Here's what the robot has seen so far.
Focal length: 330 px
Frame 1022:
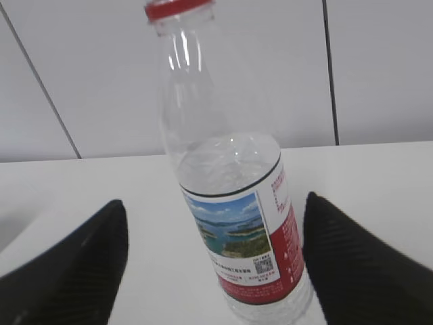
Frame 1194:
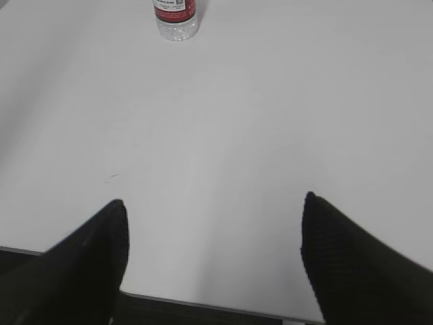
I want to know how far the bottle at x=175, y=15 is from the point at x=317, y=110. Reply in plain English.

It's about 25 cm.

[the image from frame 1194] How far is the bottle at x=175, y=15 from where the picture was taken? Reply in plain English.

Estimated at 49 cm.

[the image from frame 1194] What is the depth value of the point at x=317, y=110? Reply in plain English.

Approximately 44 cm.

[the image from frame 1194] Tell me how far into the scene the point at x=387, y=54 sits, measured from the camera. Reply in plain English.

50 cm, roughly.

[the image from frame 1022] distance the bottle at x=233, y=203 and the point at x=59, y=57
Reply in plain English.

I get 40 cm.

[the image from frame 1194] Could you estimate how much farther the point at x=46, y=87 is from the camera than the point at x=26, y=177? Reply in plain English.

That's about 8 cm.

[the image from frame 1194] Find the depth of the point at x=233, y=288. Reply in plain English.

Approximately 32 cm.

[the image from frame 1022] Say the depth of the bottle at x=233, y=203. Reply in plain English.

Depth: 17 cm.

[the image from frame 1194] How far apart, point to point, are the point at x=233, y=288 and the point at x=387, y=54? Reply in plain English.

The distance is about 41 cm.

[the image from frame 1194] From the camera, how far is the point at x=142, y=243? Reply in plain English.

I'd estimate 34 cm.

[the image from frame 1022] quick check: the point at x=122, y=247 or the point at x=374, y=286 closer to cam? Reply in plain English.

The point at x=374, y=286 is nearer the lens.

